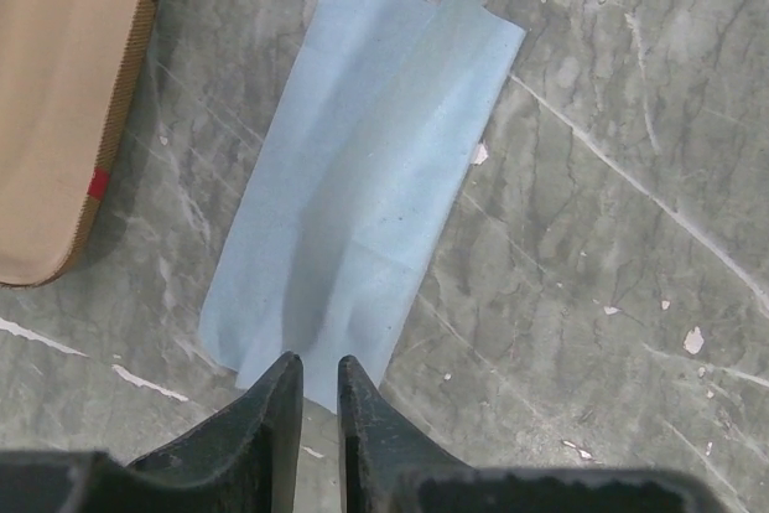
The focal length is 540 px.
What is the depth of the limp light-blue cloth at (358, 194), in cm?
18.7
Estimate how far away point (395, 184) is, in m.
0.183
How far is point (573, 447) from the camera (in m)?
0.181
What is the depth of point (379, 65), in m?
0.182
